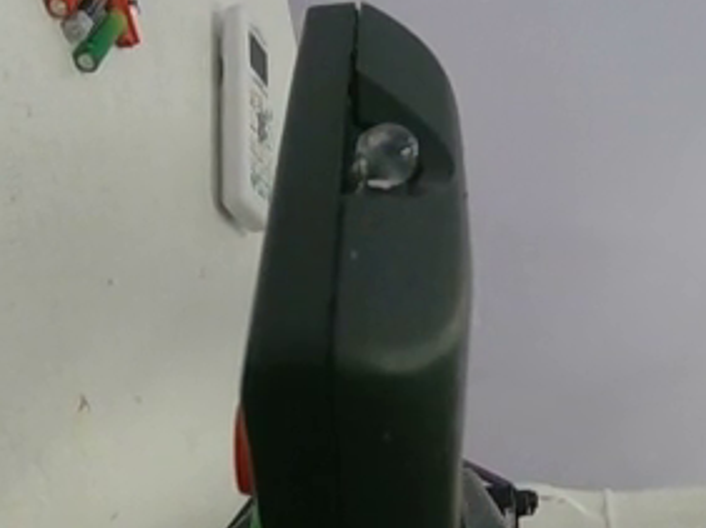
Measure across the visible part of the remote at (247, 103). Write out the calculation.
Actual size ≈ 12.7 cm
Edge pixels: (247, 18), (247, 228)
Size in pixels = 228 − 18 = 210 px
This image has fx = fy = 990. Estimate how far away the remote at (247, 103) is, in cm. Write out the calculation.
Depth = focal length × actual size ÷ size in pixels = 990 × 12.7 ÷ 210 = 59.9 cm
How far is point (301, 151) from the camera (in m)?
0.079
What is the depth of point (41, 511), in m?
0.358
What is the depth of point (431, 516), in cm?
7.1
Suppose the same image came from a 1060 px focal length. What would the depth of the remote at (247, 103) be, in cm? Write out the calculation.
Depth = focal length × actual size ÷ size in pixels = 1060 × 12.7 ÷ 210 = 64.1 cm
